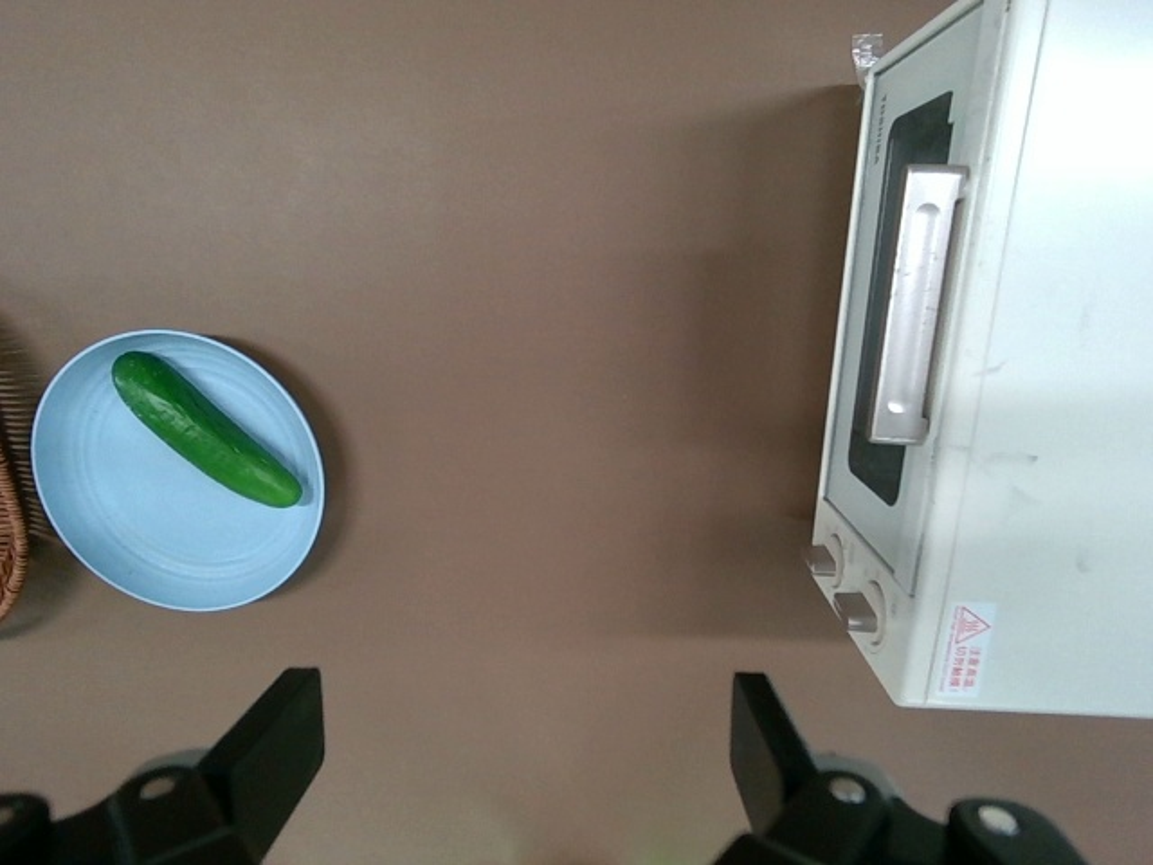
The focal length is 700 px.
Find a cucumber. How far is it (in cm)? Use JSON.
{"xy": [204, 426], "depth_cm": 51.1}
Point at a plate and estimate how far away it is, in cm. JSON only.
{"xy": [110, 525], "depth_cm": 55.7}
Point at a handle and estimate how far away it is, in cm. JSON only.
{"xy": [907, 301], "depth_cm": 33.8}
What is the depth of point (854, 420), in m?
0.47
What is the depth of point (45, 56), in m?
0.49
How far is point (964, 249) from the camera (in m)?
0.32
